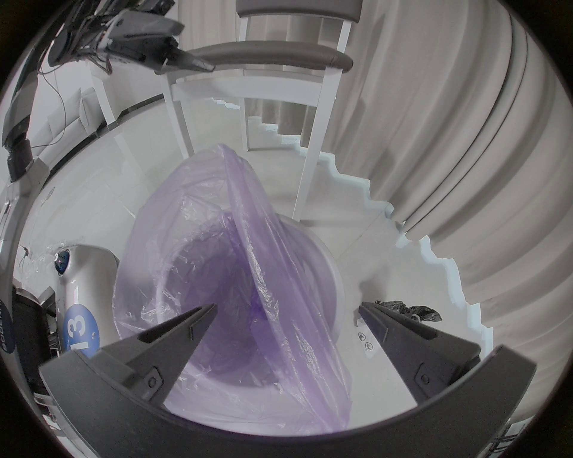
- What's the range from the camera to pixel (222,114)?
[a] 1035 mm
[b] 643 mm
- a
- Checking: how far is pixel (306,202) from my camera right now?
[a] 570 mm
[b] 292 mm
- a
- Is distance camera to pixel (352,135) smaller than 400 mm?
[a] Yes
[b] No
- b
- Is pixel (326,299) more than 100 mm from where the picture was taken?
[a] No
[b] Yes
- b
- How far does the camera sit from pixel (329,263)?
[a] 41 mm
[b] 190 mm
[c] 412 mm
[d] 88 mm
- b
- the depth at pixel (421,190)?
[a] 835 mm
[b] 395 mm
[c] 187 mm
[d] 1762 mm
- b
